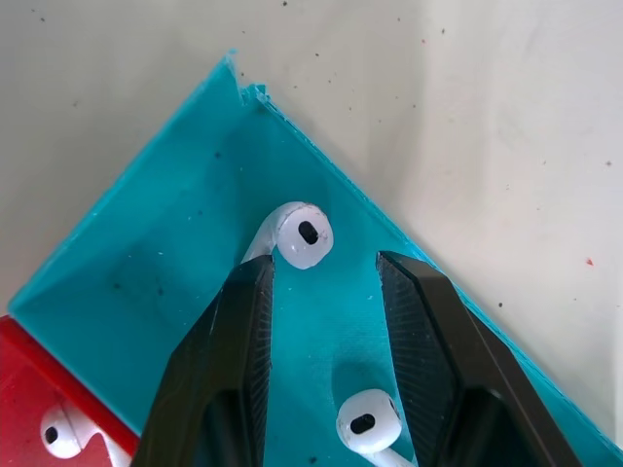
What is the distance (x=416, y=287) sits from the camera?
75 millimetres

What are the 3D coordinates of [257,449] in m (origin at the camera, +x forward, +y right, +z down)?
(0.068, -0.008, 0.039)

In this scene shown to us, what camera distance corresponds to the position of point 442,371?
6.3cm

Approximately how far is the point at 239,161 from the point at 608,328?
0.141 metres

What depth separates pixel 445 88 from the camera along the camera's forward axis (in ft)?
0.423

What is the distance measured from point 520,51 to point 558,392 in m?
0.119

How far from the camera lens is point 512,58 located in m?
0.128

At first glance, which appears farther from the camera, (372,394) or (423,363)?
(372,394)

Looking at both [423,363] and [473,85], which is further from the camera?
[473,85]

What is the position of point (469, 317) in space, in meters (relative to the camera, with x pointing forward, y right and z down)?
(0.068, 0.029, 0.015)

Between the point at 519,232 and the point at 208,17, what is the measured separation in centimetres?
12.8

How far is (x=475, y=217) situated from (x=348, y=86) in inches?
2.45

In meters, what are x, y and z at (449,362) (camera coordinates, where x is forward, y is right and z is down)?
(0.061, 0.023, 0.021)

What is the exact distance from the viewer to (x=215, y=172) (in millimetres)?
121

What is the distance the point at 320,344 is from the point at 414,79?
0.094m

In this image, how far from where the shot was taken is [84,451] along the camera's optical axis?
0.105 metres

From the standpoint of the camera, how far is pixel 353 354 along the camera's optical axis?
0.412ft

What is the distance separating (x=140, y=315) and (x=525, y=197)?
131 millimetres

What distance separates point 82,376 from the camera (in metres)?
0.093

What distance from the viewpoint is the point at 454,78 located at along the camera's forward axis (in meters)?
0.128

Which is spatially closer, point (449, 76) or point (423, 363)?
point (423, 363)
